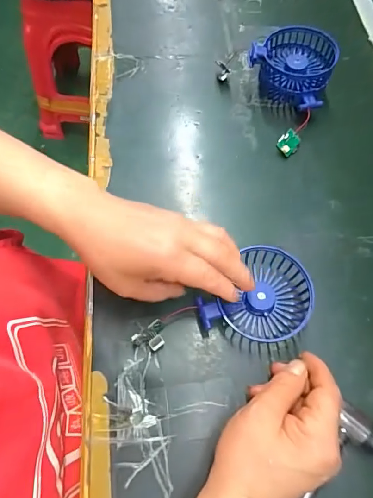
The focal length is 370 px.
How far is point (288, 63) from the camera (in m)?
0.442
